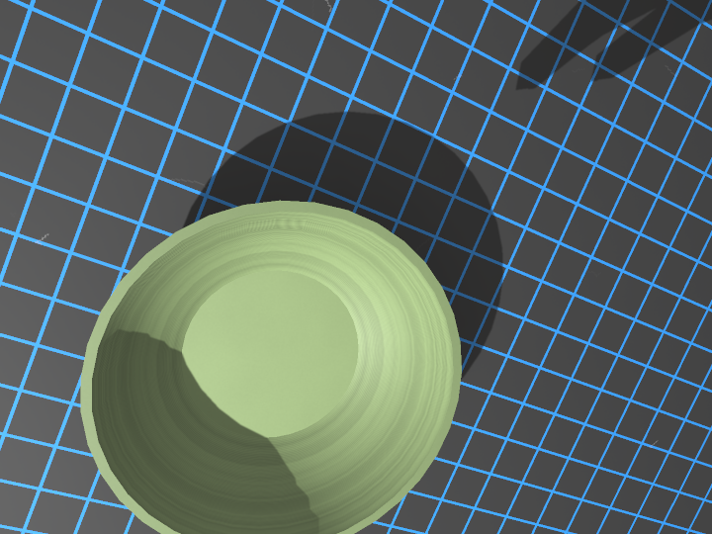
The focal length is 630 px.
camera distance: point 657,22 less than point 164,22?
No
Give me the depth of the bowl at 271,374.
Roughly 22.4 centimetres
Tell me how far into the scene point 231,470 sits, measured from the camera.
Roughly 22.0 centimetres
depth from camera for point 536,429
Roughly 26.3 centimetres
